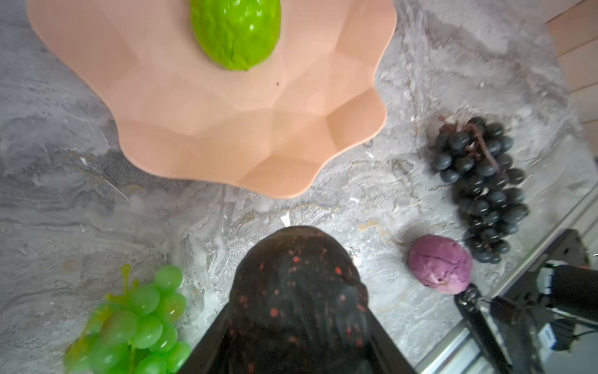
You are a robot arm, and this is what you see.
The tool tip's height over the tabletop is 12.3 cm.
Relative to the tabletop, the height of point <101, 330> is 6.1 cm.
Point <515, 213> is 5.2 cm above the tabletop.
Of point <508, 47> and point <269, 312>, point <269, 312> is higher.
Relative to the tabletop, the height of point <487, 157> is 5.6 cm.
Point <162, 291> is 4.3 cm above the tabletop.
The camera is 21.6 cm above the tabletop.
